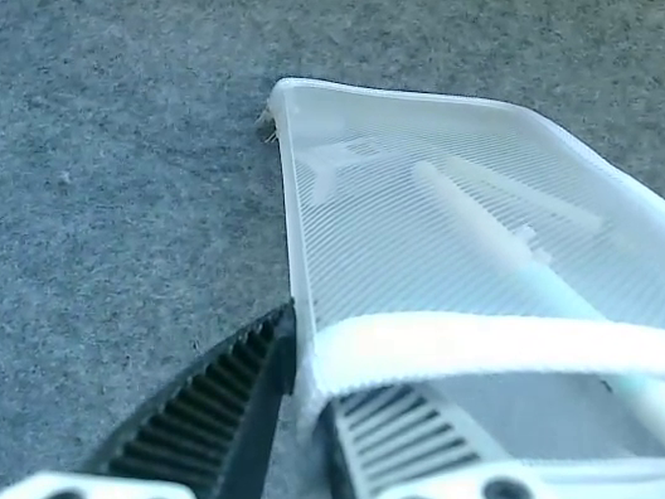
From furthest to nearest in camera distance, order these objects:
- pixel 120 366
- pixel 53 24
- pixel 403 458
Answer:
pixel 53 24 > pixel 120 366 > pixel 403 458

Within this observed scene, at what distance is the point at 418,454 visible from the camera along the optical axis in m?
0.089

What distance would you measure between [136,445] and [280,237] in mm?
186

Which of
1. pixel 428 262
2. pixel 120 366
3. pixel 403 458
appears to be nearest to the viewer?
pixel 403 458

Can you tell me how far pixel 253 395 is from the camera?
106 mm

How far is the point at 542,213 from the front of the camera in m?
0.246

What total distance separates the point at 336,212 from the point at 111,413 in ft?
0.423

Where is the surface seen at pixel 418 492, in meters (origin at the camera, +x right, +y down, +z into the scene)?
(0.011, 0.032, 0.077)

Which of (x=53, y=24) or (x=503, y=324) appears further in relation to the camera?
(x=53, y=24)

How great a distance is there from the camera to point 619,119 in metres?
0.307

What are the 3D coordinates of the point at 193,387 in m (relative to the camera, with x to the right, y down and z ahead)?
(-0.026, 0.025, 0.105)

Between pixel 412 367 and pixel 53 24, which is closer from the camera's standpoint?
pixel 412 367

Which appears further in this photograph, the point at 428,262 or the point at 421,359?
the point at 428,262

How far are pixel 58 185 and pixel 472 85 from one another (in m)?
0.217

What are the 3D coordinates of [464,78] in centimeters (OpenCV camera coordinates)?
(7.1, -9.2, 30.6)

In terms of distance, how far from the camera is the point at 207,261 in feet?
0.866

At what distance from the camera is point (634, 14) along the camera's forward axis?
0.328 m

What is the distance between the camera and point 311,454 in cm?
11.1

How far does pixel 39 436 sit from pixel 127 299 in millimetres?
66

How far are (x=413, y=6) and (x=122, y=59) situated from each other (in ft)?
0.527

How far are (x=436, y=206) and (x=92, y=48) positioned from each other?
19.8 centimetres

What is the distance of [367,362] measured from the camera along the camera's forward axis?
0.108 meters

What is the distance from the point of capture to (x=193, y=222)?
26.9 centimetres
